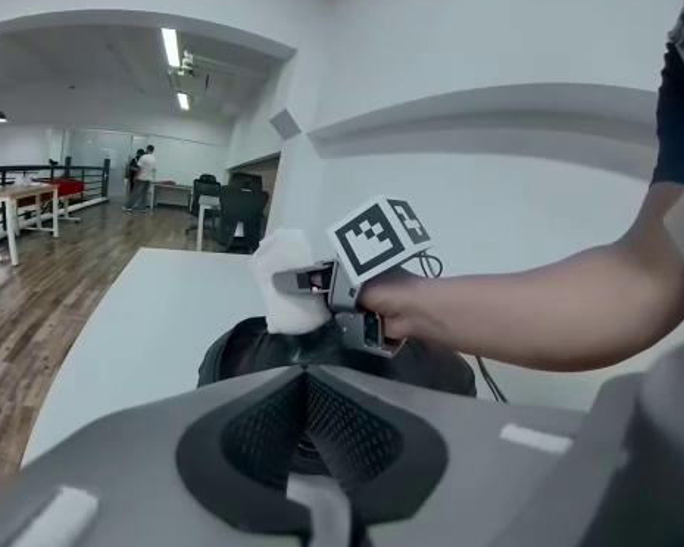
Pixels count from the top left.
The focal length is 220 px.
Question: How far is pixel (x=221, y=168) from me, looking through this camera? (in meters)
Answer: 4.645 m

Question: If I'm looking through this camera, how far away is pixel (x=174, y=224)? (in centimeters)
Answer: 355.1 cm

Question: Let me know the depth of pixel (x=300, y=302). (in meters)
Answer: 0.292 m

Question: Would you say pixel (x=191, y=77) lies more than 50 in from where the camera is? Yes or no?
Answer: Yes

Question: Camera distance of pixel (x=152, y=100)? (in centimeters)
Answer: 308.5 cm

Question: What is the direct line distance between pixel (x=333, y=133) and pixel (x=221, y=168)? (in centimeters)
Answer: 477.1 cm

